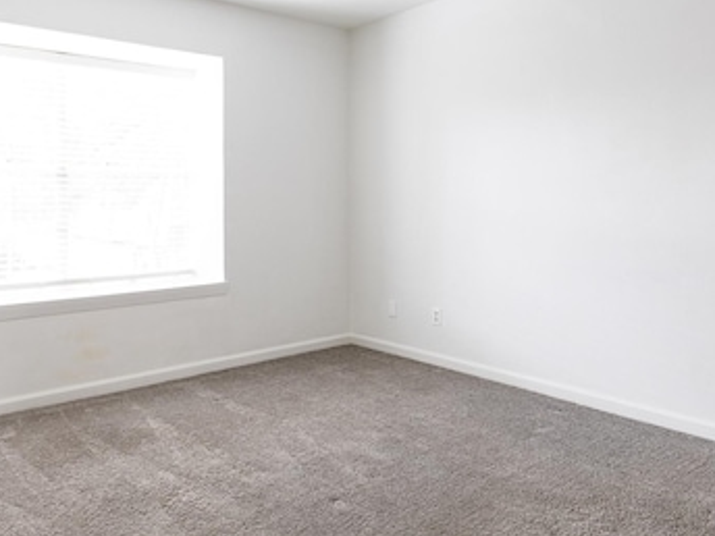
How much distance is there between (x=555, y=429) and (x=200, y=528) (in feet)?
6.10

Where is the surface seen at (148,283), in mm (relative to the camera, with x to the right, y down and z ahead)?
(-1434, 99, 4344)

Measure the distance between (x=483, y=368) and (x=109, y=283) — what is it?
248 centimetres

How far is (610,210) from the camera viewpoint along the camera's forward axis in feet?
11.7

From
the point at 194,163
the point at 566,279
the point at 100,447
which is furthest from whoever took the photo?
the point at 194,163

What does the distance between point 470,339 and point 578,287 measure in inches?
33.2

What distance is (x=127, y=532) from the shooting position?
2.29 metres

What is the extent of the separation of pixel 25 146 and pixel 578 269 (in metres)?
3.31

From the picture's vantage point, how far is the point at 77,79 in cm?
389

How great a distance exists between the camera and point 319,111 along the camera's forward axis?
4759mm

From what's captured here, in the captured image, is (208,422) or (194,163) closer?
(208,422)

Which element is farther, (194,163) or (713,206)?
(194,163)

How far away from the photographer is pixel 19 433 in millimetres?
3150

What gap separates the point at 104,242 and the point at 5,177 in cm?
74

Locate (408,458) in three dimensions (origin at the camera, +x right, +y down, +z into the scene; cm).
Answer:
(21, 83, 300)

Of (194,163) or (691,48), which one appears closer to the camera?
(691,48)

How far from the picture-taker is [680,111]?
127 inches

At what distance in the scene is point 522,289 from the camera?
4.00 meters

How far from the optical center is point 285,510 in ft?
8.18

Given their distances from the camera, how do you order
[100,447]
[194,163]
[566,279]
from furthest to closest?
[194,163] > [566,279] > [100,447]

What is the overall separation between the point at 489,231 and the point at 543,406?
108cm

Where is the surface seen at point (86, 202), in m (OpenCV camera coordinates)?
(-1.75, -0.42, 4.01)

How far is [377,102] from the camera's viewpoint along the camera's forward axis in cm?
474
